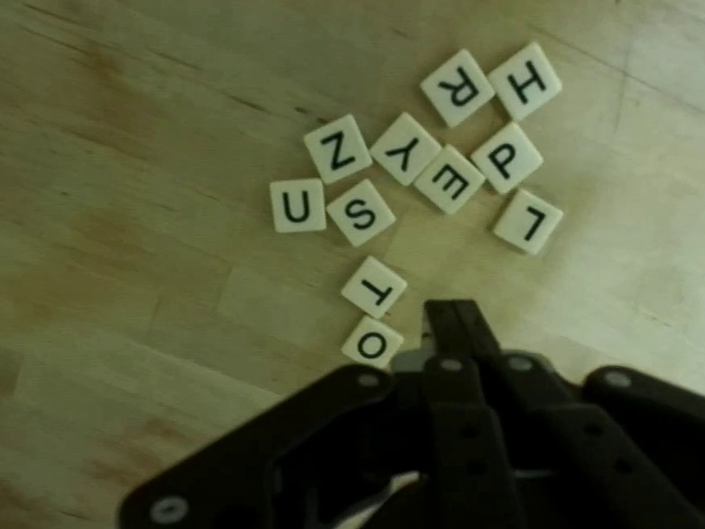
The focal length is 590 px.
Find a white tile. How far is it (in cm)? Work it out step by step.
Pixel: (455, 86)
Edge pixels: (434, 106), (482, 70)
Size in pixels = sqrt((482 - 434)^2 + (106 - 70)^2) = 60 px
Real size ≈ 1.9 cm
Depth = focal length * real size / size in pixels = 590 * 1.9 / 60 = 18.7 cm
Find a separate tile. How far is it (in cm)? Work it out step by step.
Pixel: (509, 159)
Edge pixels: (485, 176), (529, 141)
Size in pixels = sqrt((529 - 485)^2 + (176 - 141)^2) = 56 px
Real size ≈ 1.9 cm
Depth = focal length * real size / size in pixels = 590 * 1.9 / 56 = 20.0 cm
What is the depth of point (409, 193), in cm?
21.5
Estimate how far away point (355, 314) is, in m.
0.23
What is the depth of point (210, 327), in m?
0.23
